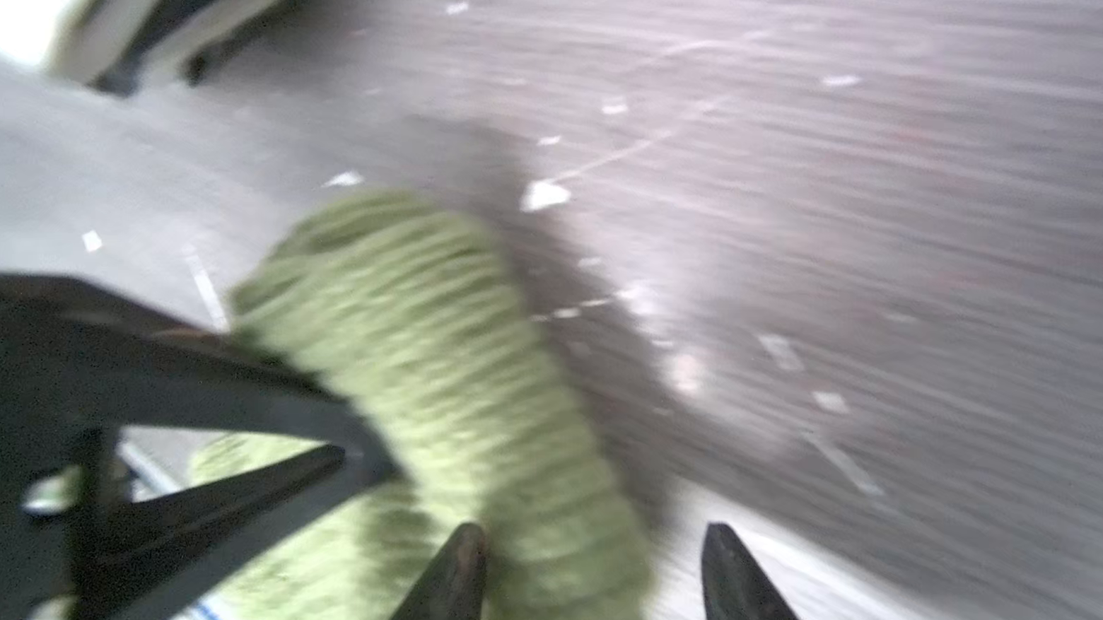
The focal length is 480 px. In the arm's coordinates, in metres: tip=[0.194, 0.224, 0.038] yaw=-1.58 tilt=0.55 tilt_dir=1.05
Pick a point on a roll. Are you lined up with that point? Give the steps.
Roll: pixel (448, 375)
Where the gripper would land: (666, 466)
Gap right in the image ≈ -0.036 m
Gap up in the image ≈ 0.029 m
Image right, in the arm's axes = (cos(yaw), sin(yaw)) = (cos(-1.58), sin(-1.58)) = (-0.009, -1.000)
Image up, in the arm's axes = (-sin(yaw), cos(yaw)) = (1.000, -0.009)
Move = gap right * image right + gap up * image up = -0.036 * (-0.009, -1.000) + 0.029 * (1.000, -0.009) = (0.029, 0.036) m
Target = tip + move = (0.194, 0.224) + (0.029, 0.036) = (0.223, 0.260) m
Distance to move = sqrt(0.029^2 + 0.036^2) = 0.046 m
Lined up (within 0.02 m)? 0.046 >= 0.02, so no
